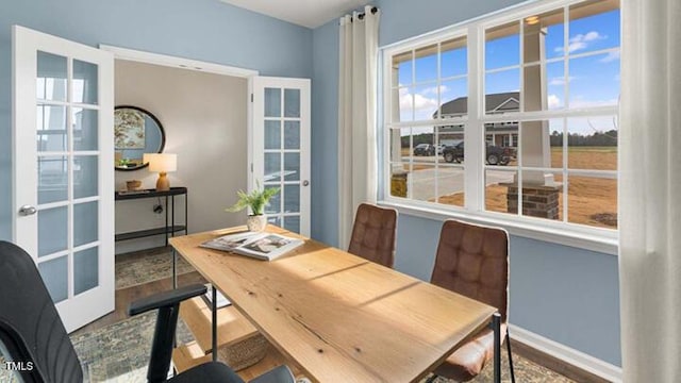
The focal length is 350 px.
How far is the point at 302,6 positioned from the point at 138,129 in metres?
2.69

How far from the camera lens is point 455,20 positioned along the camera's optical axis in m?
2.66

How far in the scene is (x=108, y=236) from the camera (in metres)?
2.82

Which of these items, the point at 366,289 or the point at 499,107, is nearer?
the point at 366,289

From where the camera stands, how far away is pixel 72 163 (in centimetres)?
254

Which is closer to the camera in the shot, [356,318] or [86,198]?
[356,318]

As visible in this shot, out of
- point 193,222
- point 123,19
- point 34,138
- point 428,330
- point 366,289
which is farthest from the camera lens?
point 193,222

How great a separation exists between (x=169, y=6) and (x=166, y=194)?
7.64 feet

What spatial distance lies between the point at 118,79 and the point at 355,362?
481cm

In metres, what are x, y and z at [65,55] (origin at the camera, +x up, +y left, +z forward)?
(0.95, 1.92, 2.44)

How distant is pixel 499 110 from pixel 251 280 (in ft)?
7.01

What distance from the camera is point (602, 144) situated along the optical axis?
2104 mm

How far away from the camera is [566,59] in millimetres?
2217

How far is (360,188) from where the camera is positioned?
3.46 metres

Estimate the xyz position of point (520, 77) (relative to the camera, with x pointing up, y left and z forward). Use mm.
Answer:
(803, -1267, 2455)

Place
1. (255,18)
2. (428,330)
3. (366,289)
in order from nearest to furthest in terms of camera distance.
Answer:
(428,330), (366,289), (255,18)

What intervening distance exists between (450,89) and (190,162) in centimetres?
379

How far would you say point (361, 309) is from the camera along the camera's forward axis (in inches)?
48.4

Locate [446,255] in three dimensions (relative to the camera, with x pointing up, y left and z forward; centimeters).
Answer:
(-35, -57, 189)

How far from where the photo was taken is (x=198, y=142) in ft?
16.8

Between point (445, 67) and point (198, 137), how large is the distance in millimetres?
3691

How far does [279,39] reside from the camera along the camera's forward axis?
388 cm

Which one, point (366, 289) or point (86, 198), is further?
point (86, 198)
